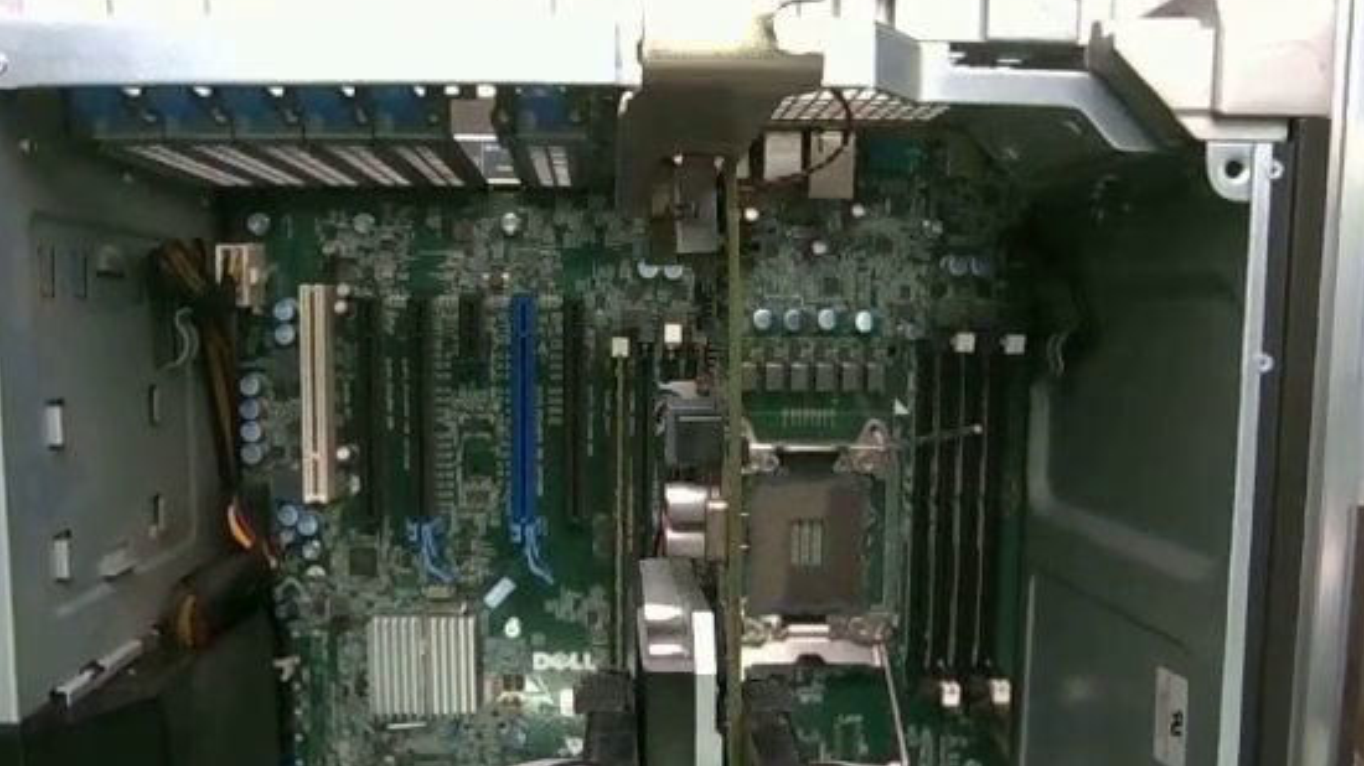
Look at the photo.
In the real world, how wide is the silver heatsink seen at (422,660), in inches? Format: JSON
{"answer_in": 1.7}
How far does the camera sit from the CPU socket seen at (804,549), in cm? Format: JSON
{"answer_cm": 40.0}
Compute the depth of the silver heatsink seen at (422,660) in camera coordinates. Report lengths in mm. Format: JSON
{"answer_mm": 396}
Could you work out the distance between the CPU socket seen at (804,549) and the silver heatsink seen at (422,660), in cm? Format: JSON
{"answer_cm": 16.2}
